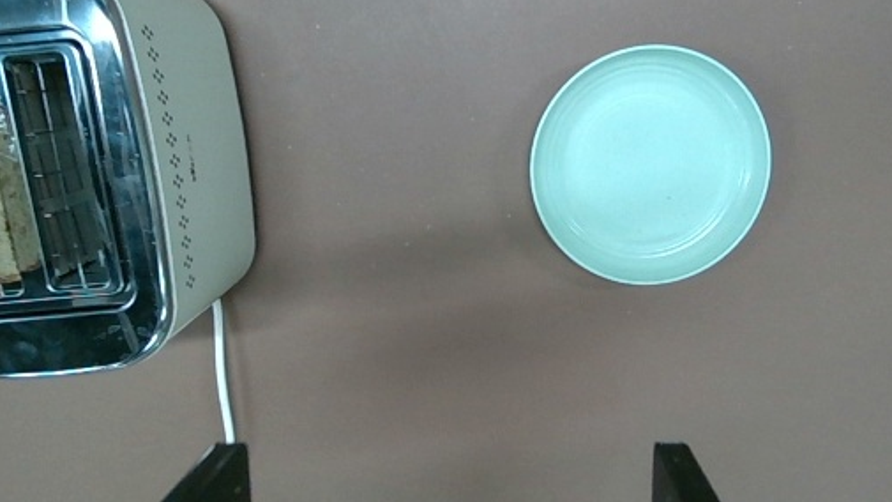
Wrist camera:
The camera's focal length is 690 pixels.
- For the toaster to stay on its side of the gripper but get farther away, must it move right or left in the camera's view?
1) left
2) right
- 1
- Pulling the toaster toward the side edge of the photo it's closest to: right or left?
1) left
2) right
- 1
